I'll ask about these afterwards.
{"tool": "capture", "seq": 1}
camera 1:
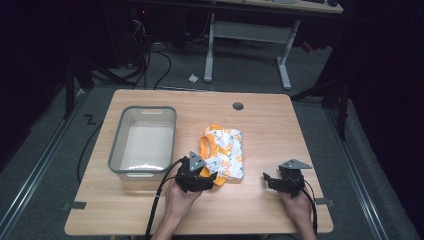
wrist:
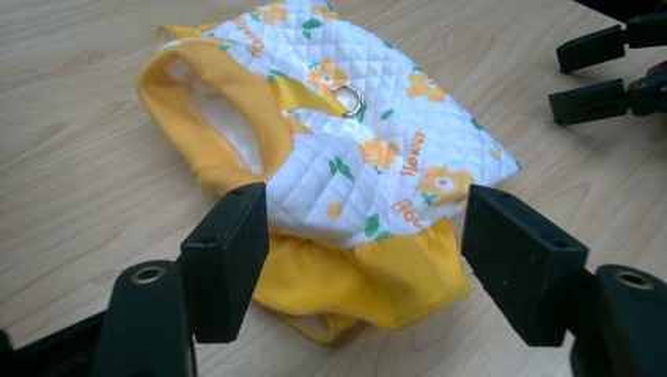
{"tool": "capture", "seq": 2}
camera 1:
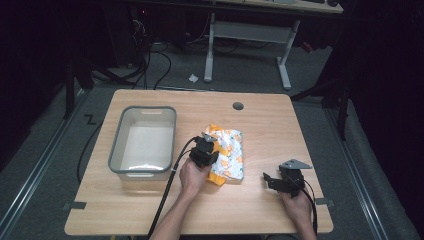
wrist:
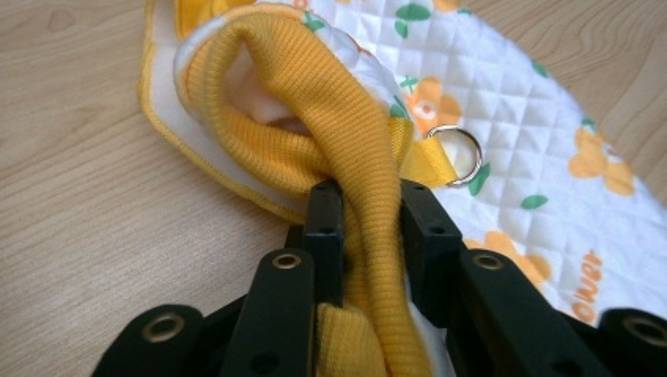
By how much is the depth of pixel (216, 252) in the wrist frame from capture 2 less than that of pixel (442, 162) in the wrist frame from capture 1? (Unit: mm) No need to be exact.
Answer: 52
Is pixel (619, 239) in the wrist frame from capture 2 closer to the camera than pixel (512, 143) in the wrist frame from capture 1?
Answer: yes
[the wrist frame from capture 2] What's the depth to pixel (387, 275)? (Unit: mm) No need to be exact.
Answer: 78
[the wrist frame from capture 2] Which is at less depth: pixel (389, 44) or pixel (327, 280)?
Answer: pixel (327, 280)
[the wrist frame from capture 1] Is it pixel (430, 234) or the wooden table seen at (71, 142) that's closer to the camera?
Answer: pixel (430, 234)
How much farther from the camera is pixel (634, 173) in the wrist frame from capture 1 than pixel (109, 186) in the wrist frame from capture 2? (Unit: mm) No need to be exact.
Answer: 90
